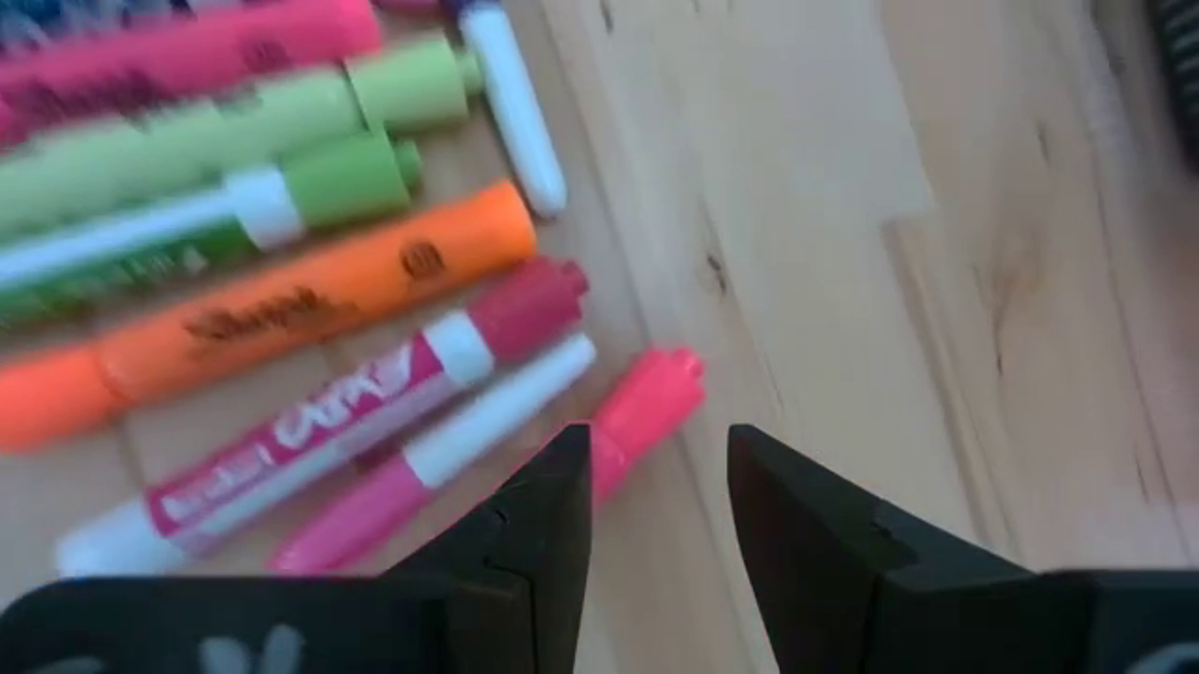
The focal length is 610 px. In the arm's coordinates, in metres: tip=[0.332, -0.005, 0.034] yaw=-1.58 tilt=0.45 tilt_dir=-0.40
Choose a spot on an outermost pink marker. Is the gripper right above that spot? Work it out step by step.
Outermost pink marker: at (647, 401)
Going straight down, the gripper lands at: (618, 425)
Gap right in the image ≈ 0.007 m
Gap up in the image ≈ 0.005 m
Image right, in the arm's axes = (cos(yaw), sin(yaw)) = (cos(-1.58), sin(-1.58)) = (-0.009, -1.000)
Image up, in the arm's axes = (-sin(yaw), cos(yaw)) = (1.000, -0.009)
Move = gap right × image right + gap up × image up = 0.007 × (-0.009, -1.000) + 0.005 × (1.000, -0.009) = (0.005, -0.007) m
Goal = tip + move = (0.332, -0.005) + (0.005, -0.007) = (0.337, -0.012) m
Distance to move = √(0.005² + (-0.007)²) = 0.009 m
Lined up (within 0.02 m)? 0.009 < 0.02, so yes
